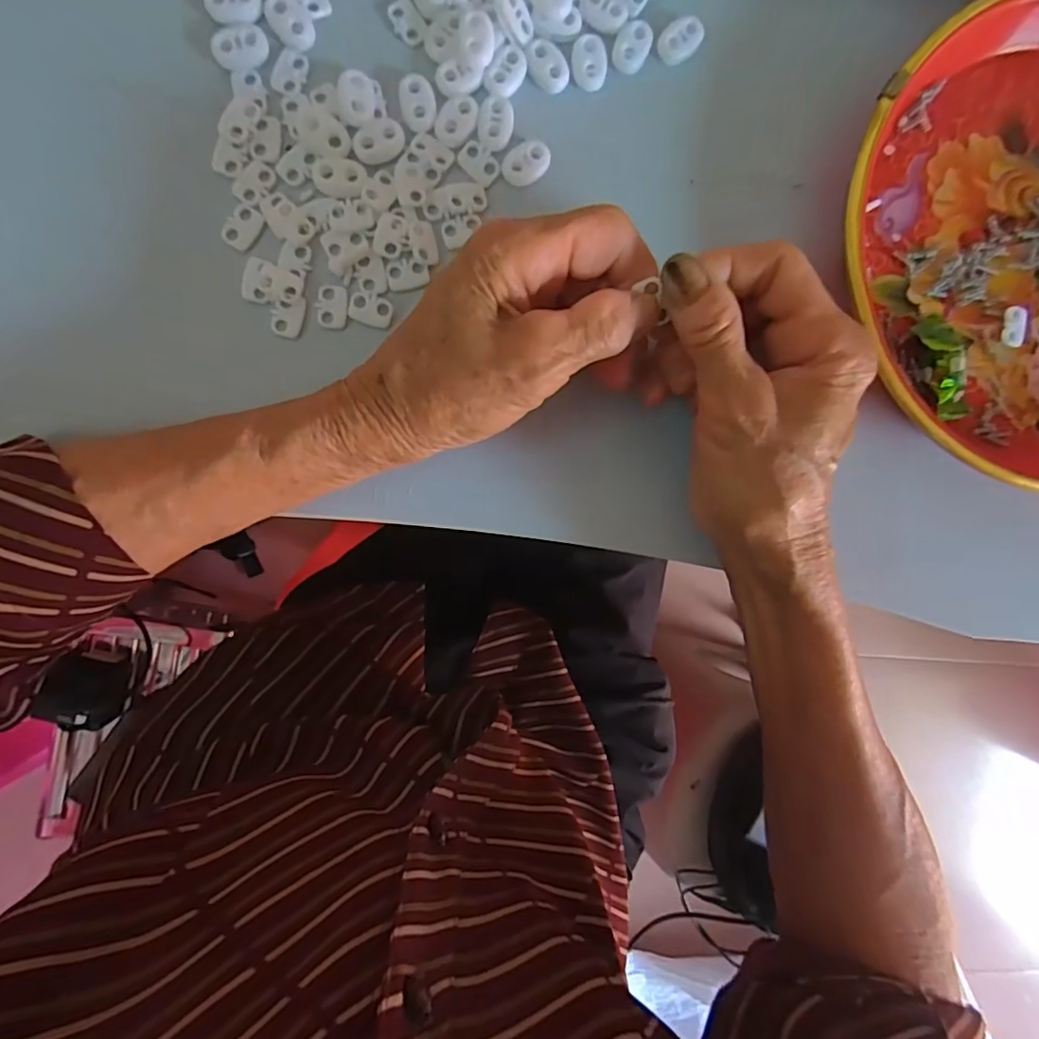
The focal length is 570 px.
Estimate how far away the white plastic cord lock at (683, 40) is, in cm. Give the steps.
Endpoints: (659, 58), (701, 21)
Actual size ≈ 2.5 cm
Size in the image = √((701 − 659)² + (58 − 21)²) = 56 px
Distance from the camera = focal length × actual size ÷ size in the image = 570 × 2.5 ÷ 56 = 25.4 cm
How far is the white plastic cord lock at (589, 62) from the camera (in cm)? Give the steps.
Endpoints: (589, 33), (589, 92)
Actual size ≈ 2.6 cm
Size in the image = 92 − 33 = 59 px
Distance from the camera = focal length × actual size ÷ size in the image = 570 × 2.6 ÷ 59 = 25.1 cm
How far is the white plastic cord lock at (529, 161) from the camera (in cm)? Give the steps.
Endpoints: (501, 163), (550, 163)
Actual size ≈ 2.1 cm
Size in the image = 550 − 501 = 49 px
Distance from the camera = focal length × actual size ÷ size in the image = 570 × 2.1 ÷ 49 = 24.4 cm
